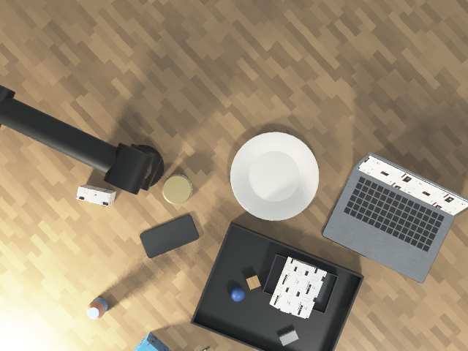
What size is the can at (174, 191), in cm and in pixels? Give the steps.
Physical size ~ 8.4 cm
Edge pixels: (166, 200), (187, 178)
Size in pixels = sqrt((187 - 166)**2 + (200 - 178)**2) = 30 px
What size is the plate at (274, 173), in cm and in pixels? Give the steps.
Physical size ~ 24.7 cm
Edge pixels: (274, 132), (274, 220)
Size in pixels = 220 - 132 = 88 px
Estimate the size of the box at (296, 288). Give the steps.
Physical size ~ 14.5 cm
Edge pixels: (288, 312), (307, 263)
Size in pixels = sqrt((307 - 288)**2 + (312 - 263)**2) = 53 px
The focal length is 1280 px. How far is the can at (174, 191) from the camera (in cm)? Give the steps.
Distance = focal length * physical size / size in pixels = 1280 * 8.4 / 30 = 358.4 cm
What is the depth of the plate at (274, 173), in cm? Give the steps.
Distance = focal length * physical size / size in pixels = 1280 * 24.7 / 88 = 359.3 cm
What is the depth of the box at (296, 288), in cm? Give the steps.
Distance = focal length * physical size / size in pixels = 1280 * 14.5 / 53 = 350.2 cm
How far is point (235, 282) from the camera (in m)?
3.614
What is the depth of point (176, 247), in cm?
360.7
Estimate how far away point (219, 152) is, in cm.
360.8
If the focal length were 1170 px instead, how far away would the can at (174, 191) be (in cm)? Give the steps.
Distance = focal length * physical size / size in pixels = 1170 * 8.4 / 30 = 327.6 cm
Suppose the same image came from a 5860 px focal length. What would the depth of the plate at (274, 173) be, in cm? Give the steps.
Distance = focal length * physical size / size in pixels = 5860 * 24.7 / 88 = 1644.8 cm
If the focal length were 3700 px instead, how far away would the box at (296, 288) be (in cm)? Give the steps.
Distance = focal length * physical size / size in pixels = 3700 * 14.5 / 53 = 1012.3 cm
